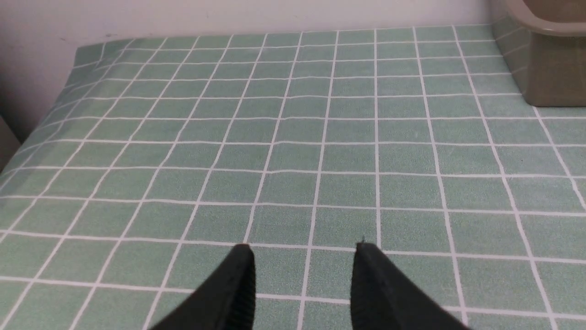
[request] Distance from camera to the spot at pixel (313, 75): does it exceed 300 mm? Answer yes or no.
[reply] yes
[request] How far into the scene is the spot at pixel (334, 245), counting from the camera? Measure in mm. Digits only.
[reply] 283
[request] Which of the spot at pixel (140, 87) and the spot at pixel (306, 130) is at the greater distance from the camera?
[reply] spot at pixel (140, 87)
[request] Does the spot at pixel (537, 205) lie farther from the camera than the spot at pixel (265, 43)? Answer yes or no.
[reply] no
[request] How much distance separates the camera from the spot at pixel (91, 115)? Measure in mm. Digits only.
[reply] 431
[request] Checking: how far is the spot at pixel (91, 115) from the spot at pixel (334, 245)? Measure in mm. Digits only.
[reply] 300
